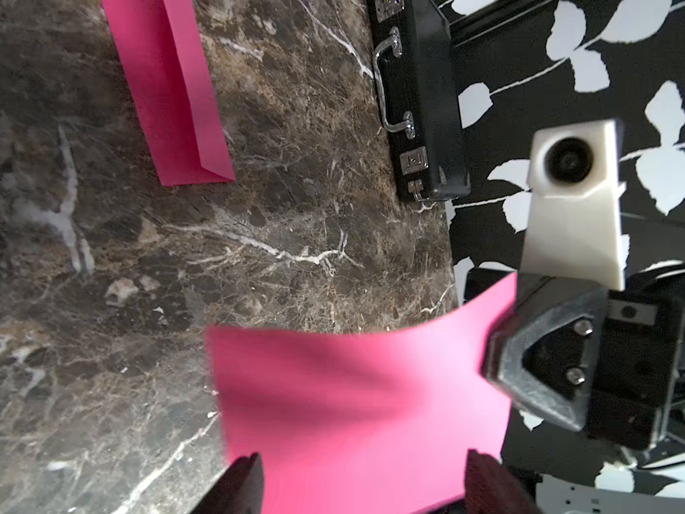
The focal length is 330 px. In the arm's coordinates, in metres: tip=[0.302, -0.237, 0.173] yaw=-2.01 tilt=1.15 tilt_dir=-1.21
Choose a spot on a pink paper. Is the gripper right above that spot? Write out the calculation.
Pink paper: pixel (154, 29)
Where the gripper would land: (124, 425)
Error right in the picture ≈ -0.022 m (as if seen from straight overhead; perspective puts the point's pixel right of the landing spot)
Error up in the picture ≈ 0.225 m
Picture right, in the arm's axes = (cos(yaw), sin(yaw)) = (cos(-2.01), sin(-2.01)) = (-0.425, -0.905)
Picture up, in the arm's axes = (-sin(yaw), cos(yaw)) = (0.905, -0.425)
Move = error right × picture right + error up × picture up = -0.022 × (-0.425, -0.905) + 0.225 × (0.905, -0.425) = (0.213, -0.076) m
Goal = tip + move = (0.302, -0.237) + (0.213, -0.076) = (0.515, -0.313) m
Distance to move = √(0.213² + (-0.076)²) = 0.226 m
Lined up (within 0.02 m)? 0.226 ≥ 0.02, so no
